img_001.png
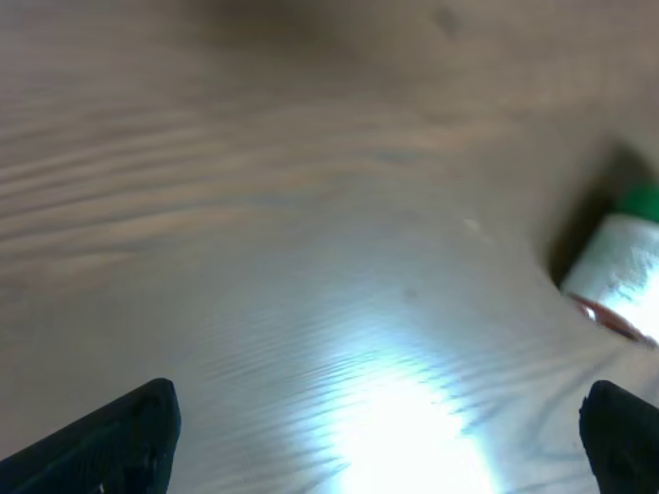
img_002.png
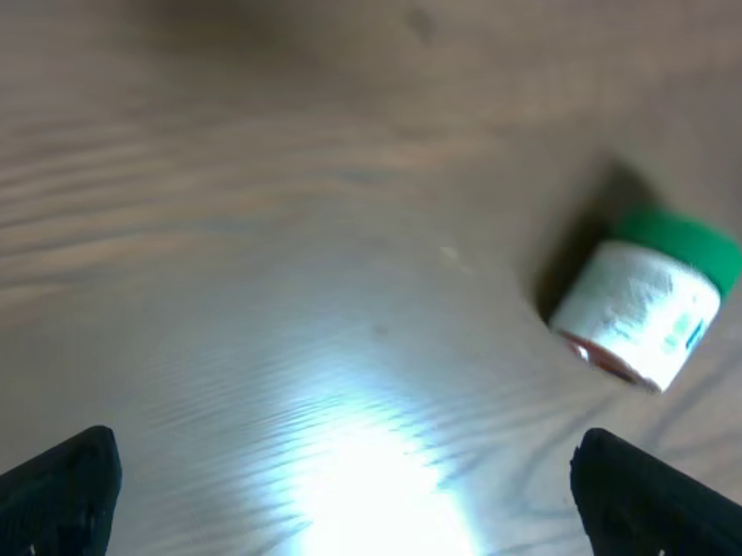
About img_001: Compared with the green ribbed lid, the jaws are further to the left in the image.
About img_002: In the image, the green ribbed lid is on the right.
